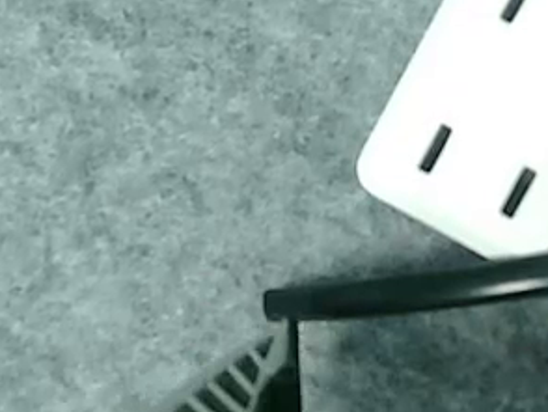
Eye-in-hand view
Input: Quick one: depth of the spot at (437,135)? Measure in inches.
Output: 4.2
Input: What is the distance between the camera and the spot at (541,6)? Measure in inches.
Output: 4.0
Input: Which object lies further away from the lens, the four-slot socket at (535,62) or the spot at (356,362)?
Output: spot at (356,362)
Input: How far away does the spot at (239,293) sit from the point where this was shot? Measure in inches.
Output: 5.3
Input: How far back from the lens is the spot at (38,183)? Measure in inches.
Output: 5.7
